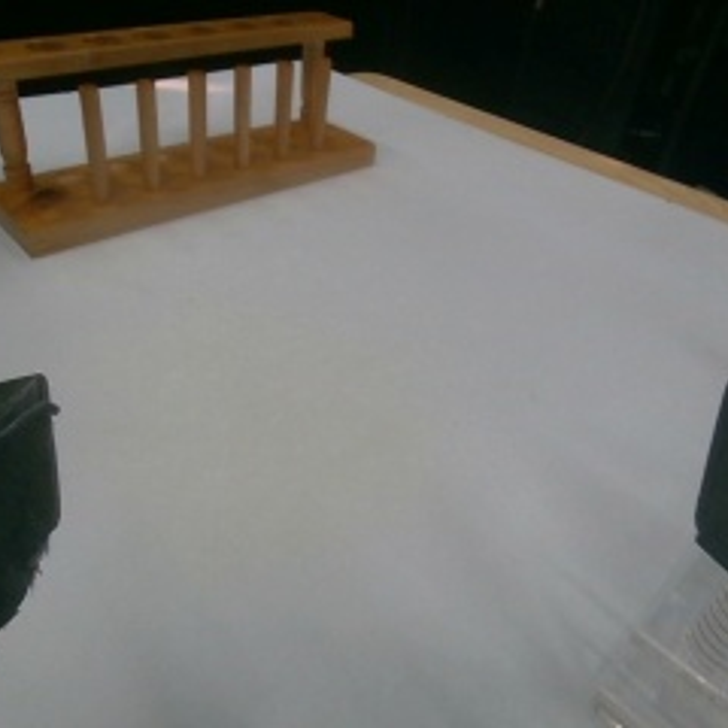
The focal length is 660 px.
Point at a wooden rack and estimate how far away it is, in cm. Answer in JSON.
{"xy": [62, 207], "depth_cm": 34.4}
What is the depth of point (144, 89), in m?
0.331
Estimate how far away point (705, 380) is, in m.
0.279
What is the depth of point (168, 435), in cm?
23.5
